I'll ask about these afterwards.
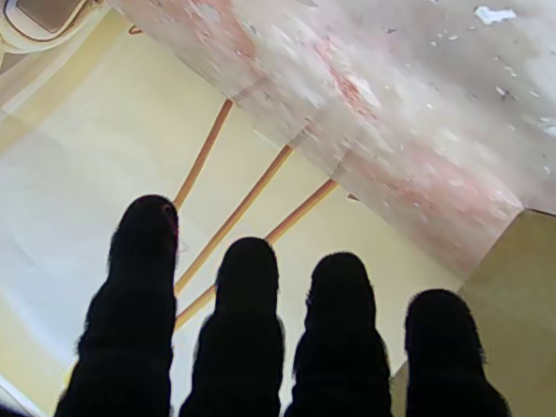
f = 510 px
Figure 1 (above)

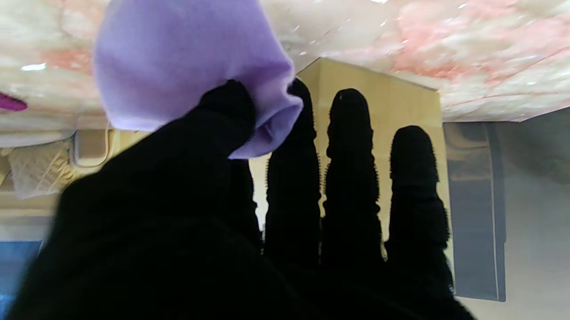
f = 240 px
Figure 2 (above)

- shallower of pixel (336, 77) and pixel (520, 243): pixel (336, 77)
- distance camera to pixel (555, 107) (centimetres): 45.4
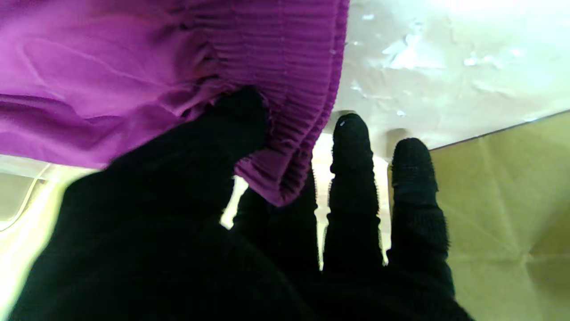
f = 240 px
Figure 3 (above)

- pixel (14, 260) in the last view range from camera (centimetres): 41.5
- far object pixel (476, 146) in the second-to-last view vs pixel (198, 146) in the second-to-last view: pixel (476, 146) in the second-to-last view
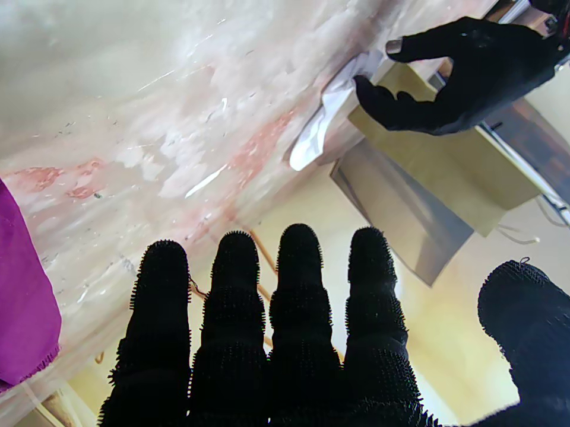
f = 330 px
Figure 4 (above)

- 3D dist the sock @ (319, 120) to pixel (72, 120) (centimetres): 29.3
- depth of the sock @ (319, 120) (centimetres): 38.6
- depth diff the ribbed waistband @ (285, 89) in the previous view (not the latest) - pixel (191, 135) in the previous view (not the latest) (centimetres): 2.3
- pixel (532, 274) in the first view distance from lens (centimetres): 26.7
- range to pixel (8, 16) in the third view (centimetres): 9.0
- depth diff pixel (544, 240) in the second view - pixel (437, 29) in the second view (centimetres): 32.6
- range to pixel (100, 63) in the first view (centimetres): 68.6
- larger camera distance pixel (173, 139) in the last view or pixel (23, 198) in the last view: pixel (173, 139) in the last view
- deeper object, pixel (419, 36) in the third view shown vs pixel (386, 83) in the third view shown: pixel (386, 83) in the third view shown
